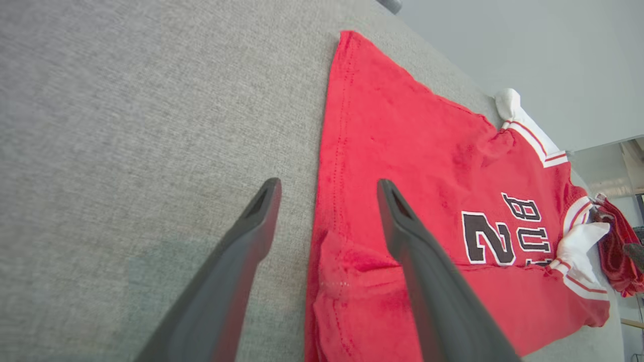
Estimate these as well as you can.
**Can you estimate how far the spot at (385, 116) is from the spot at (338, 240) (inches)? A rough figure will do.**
4in

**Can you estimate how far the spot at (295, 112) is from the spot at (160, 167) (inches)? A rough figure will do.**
3in

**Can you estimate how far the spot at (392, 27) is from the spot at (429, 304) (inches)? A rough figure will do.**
10in

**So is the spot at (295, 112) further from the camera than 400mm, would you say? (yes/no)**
no

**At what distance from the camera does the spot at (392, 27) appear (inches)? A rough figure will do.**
10in

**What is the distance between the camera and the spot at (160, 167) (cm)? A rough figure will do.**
11cm

